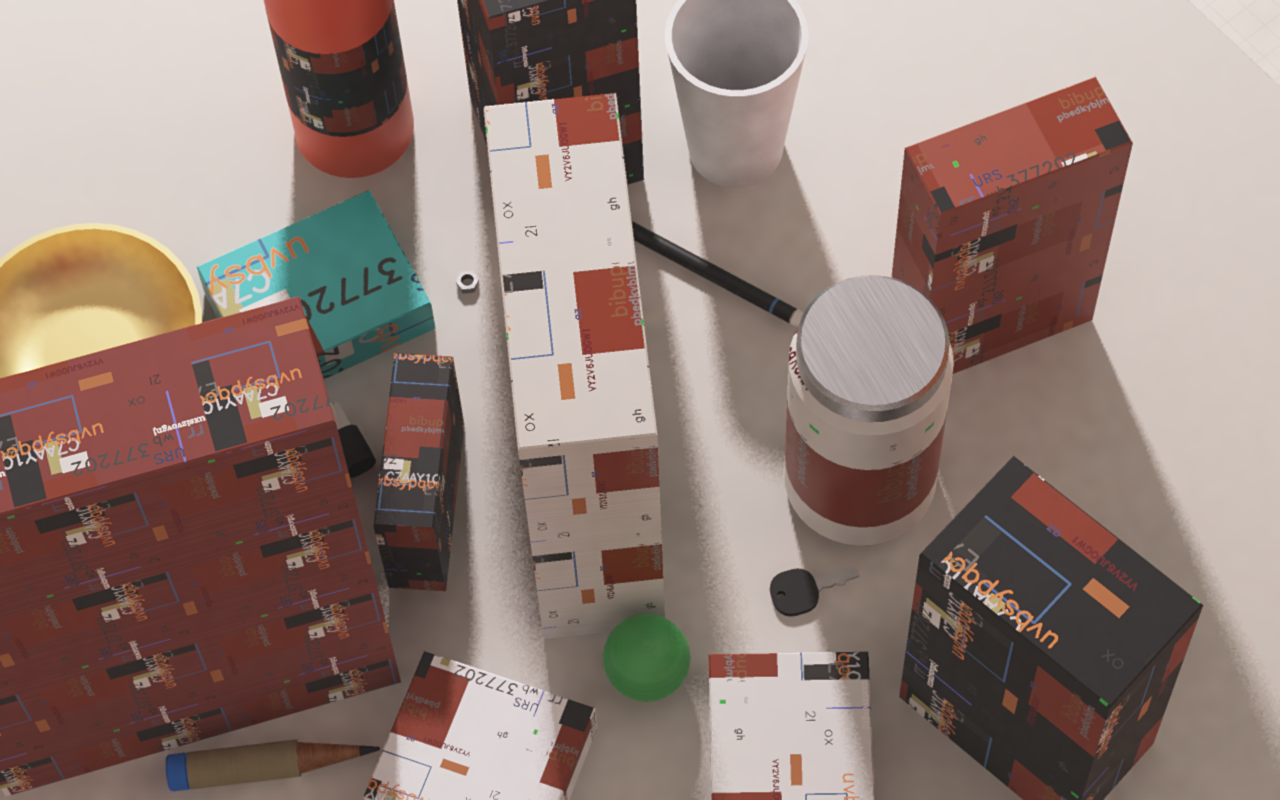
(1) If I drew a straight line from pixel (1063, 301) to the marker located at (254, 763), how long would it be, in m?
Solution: ~0.43m
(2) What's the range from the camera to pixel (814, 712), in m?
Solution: ~1.42m
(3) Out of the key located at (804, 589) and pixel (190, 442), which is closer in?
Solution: pixel (190, 442)
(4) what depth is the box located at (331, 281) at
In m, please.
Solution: ~1.52m
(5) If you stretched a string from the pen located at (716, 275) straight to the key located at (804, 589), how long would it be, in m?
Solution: ~0.17m
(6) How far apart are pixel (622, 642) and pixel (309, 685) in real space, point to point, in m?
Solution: ~0.14m
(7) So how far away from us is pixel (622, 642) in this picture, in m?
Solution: ~1.43m
